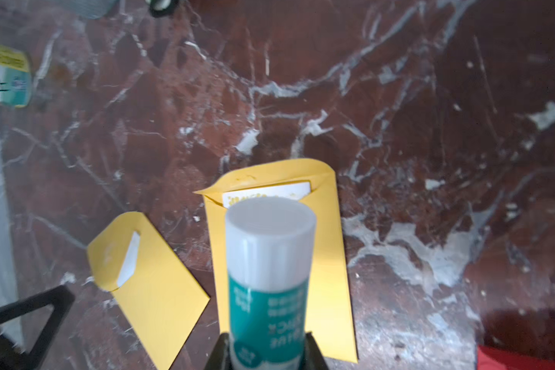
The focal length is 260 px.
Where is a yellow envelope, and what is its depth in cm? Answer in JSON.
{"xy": [161, 297], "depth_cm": 25.3}
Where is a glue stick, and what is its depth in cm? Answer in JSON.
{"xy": [263, 348], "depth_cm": 6.2}
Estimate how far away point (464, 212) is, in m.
0.129
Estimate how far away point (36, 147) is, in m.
0.392
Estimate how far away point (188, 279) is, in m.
0.232
